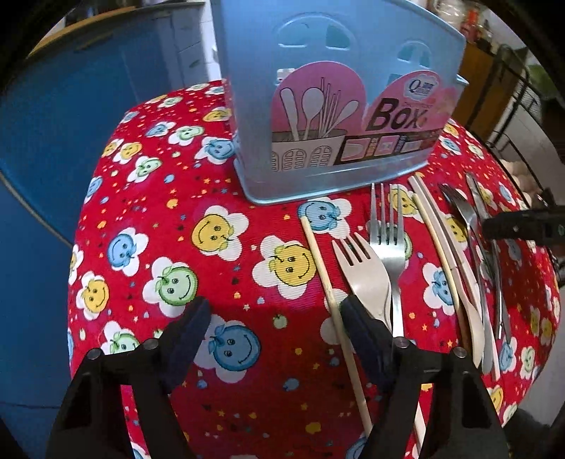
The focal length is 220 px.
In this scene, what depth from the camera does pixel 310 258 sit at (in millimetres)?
133

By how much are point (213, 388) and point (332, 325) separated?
76 millimetres

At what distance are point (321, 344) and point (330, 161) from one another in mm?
109

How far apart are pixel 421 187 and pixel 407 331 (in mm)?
122

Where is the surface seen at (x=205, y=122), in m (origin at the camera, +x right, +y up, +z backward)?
(-0.080, 0.131, -0.206)

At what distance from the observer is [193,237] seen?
13.8 centimetres

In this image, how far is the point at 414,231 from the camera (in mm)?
141

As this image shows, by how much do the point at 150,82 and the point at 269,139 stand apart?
79.0 cm

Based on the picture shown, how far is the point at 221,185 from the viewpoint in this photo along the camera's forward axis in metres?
0.16

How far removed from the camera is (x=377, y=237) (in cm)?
13.7

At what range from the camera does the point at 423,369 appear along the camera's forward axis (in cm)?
5.4

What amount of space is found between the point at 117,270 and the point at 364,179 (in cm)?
19.8

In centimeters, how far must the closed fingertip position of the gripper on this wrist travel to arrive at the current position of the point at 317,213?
6.3

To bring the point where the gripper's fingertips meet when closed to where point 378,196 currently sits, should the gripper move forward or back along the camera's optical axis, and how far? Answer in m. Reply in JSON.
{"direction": "forward", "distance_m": 0.024}

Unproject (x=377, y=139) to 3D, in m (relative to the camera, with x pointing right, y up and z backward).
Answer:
(0.064, 0.066, -0.120)

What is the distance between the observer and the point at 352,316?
9.8 centimetres

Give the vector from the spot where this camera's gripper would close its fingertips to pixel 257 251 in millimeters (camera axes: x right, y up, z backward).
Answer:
(-12, 29, -3)

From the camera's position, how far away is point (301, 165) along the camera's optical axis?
0.12 meters

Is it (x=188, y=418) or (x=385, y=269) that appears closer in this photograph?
(x=188, y=418)

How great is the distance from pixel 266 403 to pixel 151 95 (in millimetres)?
878

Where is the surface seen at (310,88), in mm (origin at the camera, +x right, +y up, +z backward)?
(14, 69, -80)

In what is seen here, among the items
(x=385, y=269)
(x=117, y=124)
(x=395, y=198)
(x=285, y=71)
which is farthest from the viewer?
(x=117, y=124)

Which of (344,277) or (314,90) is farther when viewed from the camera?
(344,277)

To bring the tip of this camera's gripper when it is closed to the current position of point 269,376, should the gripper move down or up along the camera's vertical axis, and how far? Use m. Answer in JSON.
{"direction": "down", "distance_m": 0.037}

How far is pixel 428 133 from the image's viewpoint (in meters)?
0.13

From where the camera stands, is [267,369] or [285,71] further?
[267,369]

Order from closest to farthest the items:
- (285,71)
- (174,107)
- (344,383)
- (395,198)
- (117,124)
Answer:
(285,71) → (344,383) → (395,198) → (174,107) → (117,124)
